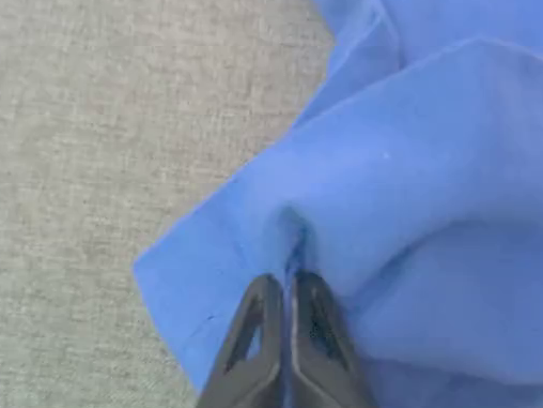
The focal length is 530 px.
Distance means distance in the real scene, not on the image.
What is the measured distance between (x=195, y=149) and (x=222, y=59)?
0.03 m

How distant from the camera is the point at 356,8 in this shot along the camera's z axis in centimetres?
14.1

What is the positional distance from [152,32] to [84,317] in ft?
0.26

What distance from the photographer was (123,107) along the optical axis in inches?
5.76

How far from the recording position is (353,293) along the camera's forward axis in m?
0.10

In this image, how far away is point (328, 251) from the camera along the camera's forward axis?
0.10 m

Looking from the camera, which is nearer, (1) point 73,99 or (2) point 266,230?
(2) point 266,230

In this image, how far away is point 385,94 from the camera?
0.10 m

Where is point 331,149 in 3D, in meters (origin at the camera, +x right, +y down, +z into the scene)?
(0.012, -0.010, 0.102)

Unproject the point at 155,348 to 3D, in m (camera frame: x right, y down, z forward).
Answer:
(-0.029, 0.036, 0.133)

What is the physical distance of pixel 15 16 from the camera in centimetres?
15.5

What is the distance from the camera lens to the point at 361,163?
0.323ft

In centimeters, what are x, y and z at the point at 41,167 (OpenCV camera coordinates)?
(-6.0, -0.9, 14.2)

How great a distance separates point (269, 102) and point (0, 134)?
2.84 inches

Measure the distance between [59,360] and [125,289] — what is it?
0.91 inches

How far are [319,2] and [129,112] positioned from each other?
6.1cm

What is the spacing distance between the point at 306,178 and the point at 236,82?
5.8cm

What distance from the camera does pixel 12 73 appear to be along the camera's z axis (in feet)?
0.49

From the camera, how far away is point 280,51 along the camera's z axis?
15.0 centimetres
